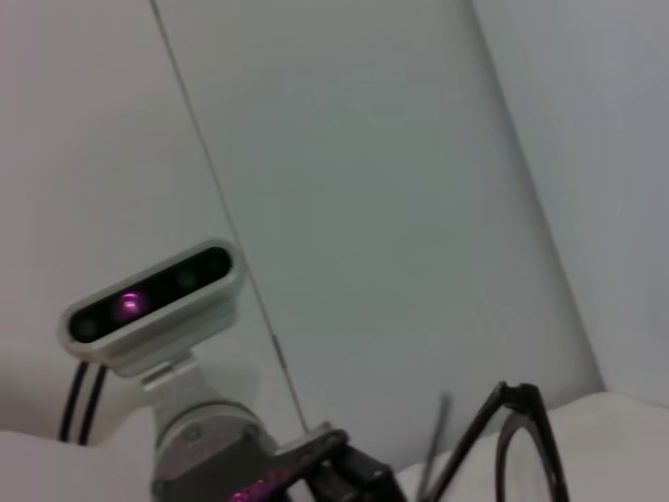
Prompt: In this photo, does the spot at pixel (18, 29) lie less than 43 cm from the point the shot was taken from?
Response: No.

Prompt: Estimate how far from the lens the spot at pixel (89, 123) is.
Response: Roughly 64.7 cm.

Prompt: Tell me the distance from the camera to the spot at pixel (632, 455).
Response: Roughly 58.7 cm.

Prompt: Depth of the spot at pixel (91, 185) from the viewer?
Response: Roughly 64.6 cm.

